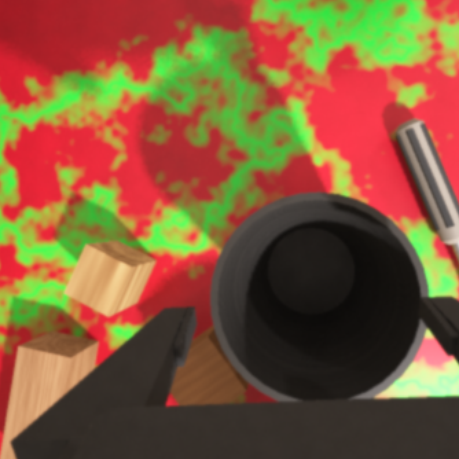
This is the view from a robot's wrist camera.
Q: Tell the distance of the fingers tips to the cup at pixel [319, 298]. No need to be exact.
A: Approximately 0.10 meters
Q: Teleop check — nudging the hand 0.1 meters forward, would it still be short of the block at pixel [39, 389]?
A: No
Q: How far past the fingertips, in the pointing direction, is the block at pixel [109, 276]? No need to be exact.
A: Approximately 0.08 meters
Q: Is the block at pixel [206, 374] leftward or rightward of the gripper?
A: Left
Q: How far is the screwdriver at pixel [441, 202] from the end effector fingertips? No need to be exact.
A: Approximately 0.12 meters
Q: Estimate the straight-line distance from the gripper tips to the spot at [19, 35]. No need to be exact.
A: Approximately 0.26 meters
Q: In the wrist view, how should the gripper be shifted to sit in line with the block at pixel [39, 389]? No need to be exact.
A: Left: 0.14 meters; down: 0.09 meters
